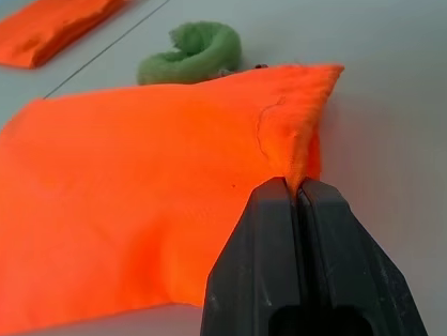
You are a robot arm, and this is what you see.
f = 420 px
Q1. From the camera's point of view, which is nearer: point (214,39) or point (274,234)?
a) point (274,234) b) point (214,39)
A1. a

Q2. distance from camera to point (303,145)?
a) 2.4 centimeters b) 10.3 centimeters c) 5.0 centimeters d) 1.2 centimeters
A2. b

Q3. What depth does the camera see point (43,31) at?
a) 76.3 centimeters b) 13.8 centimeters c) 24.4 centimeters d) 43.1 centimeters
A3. d

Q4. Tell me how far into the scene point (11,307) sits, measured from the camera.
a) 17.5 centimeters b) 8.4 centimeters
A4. a

